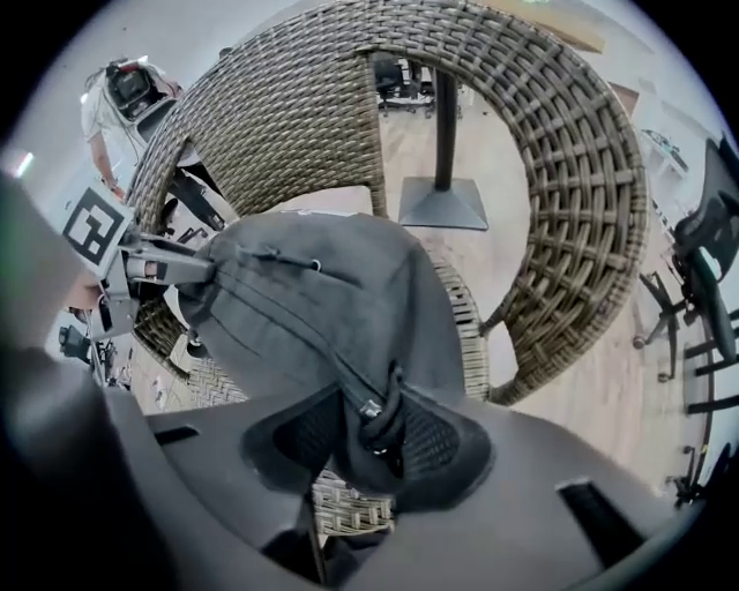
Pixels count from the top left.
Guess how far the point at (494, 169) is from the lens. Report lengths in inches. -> 33.7 in
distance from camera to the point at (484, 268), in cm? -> 60.1 cm
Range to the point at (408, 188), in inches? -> 33.6 in
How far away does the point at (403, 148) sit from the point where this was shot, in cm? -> 109.7 cm
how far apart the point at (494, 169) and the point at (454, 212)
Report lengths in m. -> 0.637 m
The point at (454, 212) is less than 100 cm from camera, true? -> yes
